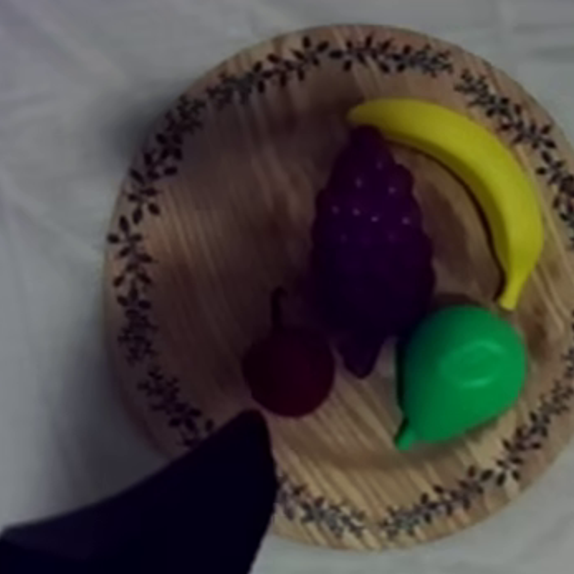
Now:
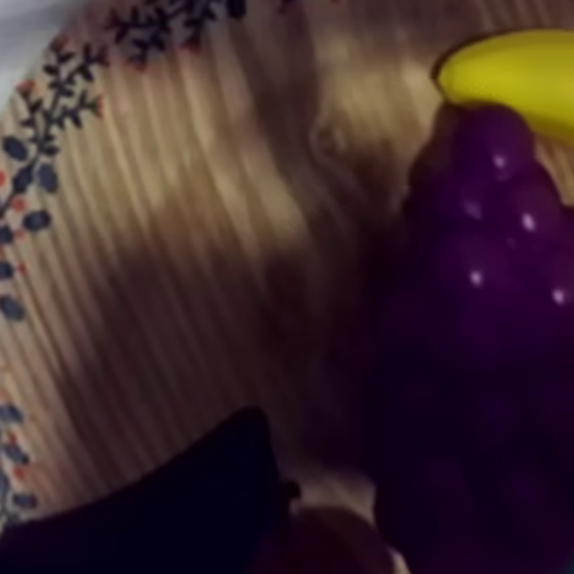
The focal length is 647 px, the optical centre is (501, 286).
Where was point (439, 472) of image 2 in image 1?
[346, 250]
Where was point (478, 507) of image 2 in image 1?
[362, 264]
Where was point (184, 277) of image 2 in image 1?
[236, 201]
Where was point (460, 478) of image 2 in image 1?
[355, 252]
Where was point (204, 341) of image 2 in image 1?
[243, 230]
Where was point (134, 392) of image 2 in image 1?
[207, 253]
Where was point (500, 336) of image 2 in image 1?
[370, 200]
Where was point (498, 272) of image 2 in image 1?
[369, 178]
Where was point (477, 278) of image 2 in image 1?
[361, 180]
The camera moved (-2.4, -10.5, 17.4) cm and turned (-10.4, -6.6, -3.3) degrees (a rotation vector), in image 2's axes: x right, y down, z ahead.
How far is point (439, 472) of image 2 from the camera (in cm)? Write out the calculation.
Same point in image 1: (346, 250)
Lens distortion: too large to triangulate
Depth by eye ≈ 11.2 cm
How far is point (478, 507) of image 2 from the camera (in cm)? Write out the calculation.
Same point in image 1: (362, 264)
Lens distortion: too large to triangulate
Depth by eye ≈ 11.2 cm
